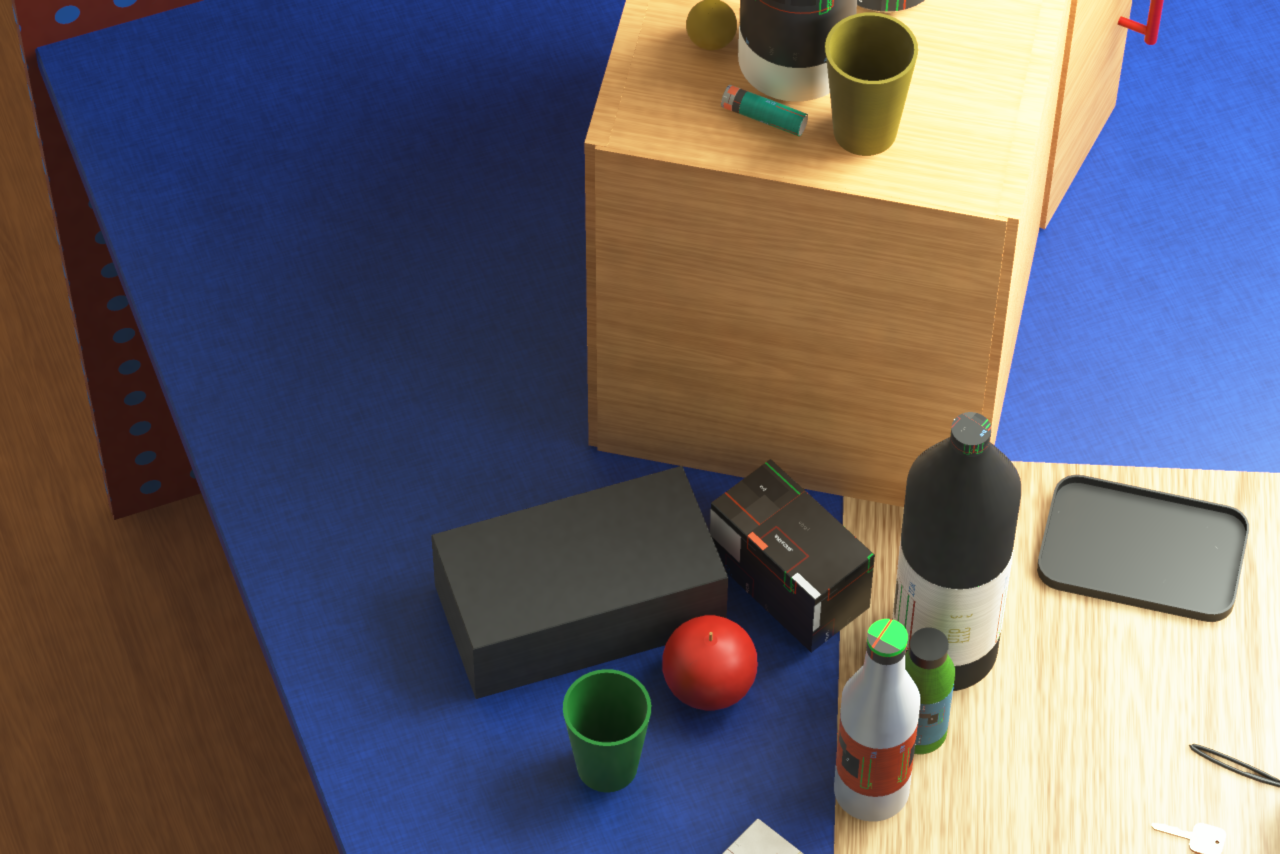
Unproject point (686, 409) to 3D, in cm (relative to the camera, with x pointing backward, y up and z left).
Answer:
(-328.0, 1.4, -3.8)

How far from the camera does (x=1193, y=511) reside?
332.2 centimetres

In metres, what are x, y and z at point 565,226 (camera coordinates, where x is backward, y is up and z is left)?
(-3.493, 0.175, 0.065)

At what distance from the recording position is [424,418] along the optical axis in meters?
3.38

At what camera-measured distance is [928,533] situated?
3051 millimetres

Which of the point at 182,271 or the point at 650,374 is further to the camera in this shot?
the point at 182,271

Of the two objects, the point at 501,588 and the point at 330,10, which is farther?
the point at 330,10

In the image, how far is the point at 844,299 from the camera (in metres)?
3.11

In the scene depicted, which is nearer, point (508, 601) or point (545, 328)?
point (508, 601)

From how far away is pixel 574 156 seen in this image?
353.6 centimetres

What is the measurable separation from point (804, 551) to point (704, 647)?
0.12 metres

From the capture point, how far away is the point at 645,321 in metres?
3.19

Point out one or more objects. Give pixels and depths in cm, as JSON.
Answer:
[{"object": "bottle", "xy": [877, 729], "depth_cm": 304.4}, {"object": "ball", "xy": [711, 24], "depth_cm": 304.7}]

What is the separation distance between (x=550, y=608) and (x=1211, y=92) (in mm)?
833

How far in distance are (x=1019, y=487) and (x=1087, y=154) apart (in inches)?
22.55

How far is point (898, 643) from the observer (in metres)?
2.98

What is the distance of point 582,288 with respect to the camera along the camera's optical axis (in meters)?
3.46

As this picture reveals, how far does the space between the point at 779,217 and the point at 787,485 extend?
28.7cm
